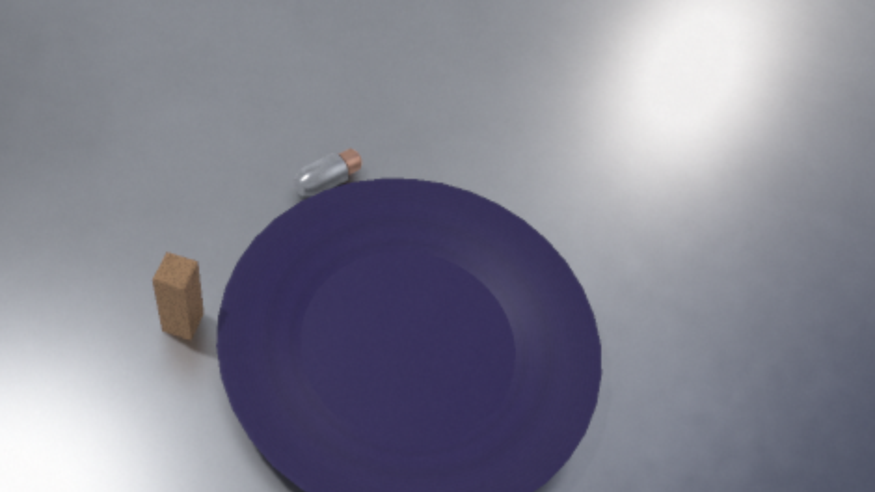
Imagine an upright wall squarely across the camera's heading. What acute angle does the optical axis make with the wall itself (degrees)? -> ~35°
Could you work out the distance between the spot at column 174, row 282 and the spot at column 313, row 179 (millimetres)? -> ~130 millimeters
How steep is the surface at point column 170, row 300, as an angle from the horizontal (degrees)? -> ~90°
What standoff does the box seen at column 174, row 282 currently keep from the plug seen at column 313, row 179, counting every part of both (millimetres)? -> ~99 millimeters
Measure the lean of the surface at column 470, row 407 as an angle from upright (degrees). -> ~90°
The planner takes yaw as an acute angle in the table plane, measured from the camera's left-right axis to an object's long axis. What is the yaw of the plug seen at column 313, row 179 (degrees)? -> ~38°
